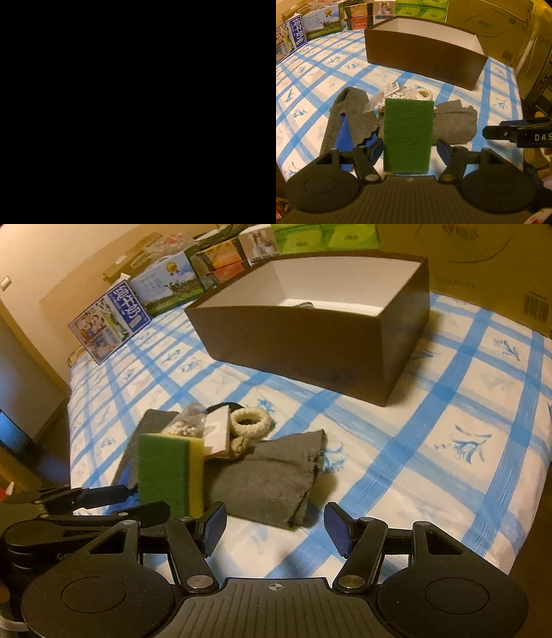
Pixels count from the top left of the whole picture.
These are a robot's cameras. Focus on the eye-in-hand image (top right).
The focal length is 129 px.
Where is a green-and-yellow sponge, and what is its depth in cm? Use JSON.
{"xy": [408, 136], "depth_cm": 14.3}
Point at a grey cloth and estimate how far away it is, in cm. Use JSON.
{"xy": [453, 124], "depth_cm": 22.8}
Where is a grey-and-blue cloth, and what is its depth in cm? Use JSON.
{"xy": [350, 117], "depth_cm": 21.1}
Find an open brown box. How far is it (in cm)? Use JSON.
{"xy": [424, 53], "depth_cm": 30.8}
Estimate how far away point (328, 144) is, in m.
0.19
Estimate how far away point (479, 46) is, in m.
0.34
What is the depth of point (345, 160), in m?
0.09
